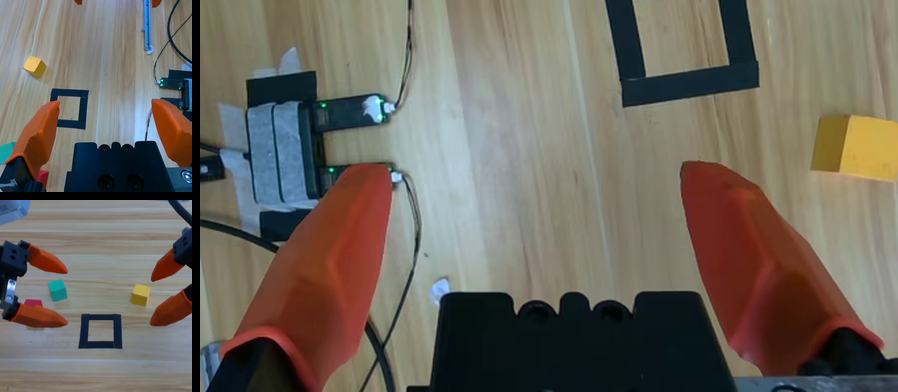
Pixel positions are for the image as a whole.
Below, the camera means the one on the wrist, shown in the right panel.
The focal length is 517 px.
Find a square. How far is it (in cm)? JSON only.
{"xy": [624, 38], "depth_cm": 38.6}
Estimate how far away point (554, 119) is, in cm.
38.9
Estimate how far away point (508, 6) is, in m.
0.390
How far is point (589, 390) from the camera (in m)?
0.067
